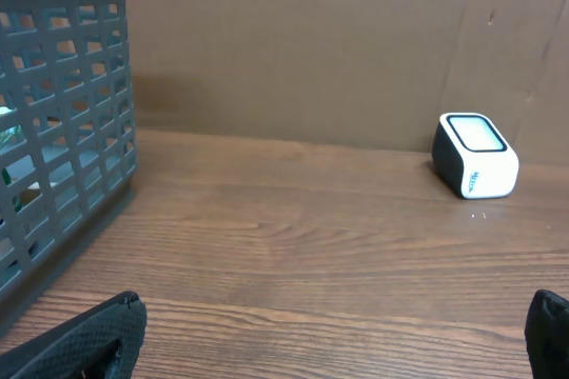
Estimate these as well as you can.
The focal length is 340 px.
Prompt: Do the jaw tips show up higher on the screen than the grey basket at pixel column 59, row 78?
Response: no

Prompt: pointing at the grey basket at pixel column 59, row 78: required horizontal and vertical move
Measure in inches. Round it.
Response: left 8, up 1

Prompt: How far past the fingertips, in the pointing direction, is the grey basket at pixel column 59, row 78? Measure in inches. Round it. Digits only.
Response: 8

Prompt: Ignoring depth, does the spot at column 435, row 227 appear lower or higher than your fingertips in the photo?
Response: higher

